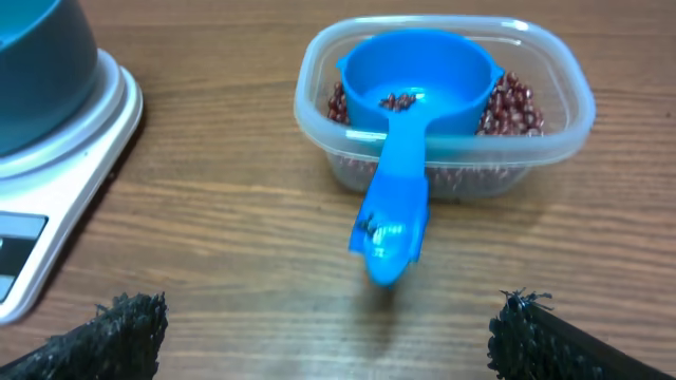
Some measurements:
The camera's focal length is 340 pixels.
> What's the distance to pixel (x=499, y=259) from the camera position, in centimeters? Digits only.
20.6
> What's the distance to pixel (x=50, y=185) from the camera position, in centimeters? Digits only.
22.6
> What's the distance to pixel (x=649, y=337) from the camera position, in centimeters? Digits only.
17.8
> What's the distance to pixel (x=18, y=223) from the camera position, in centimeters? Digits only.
21.2
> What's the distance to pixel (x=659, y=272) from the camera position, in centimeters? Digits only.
19.7
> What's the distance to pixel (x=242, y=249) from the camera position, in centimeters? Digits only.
21.8
